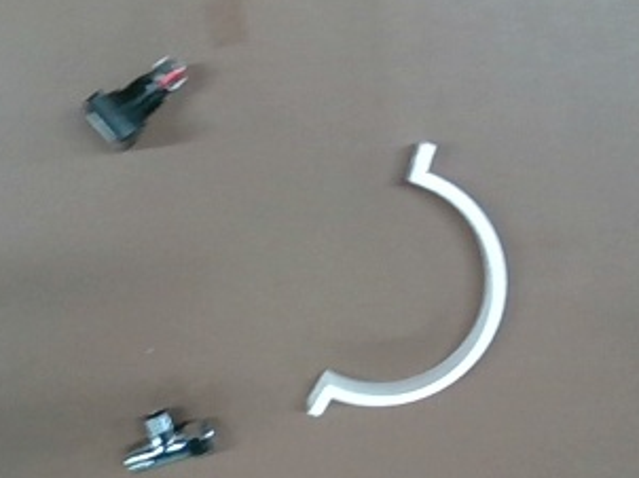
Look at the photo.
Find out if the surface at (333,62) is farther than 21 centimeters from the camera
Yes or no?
yes
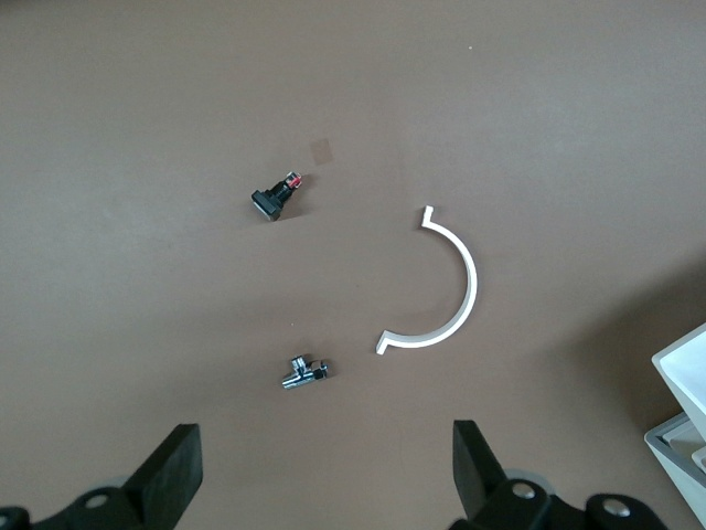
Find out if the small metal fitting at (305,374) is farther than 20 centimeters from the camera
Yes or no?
yes
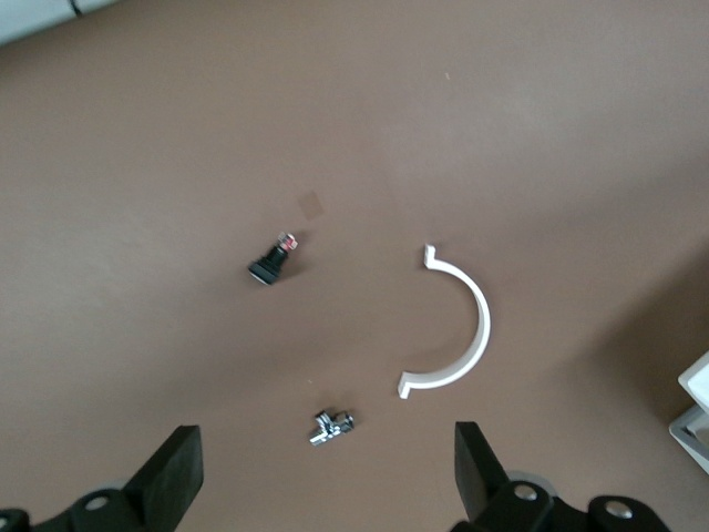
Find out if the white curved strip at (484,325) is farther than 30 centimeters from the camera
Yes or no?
yes
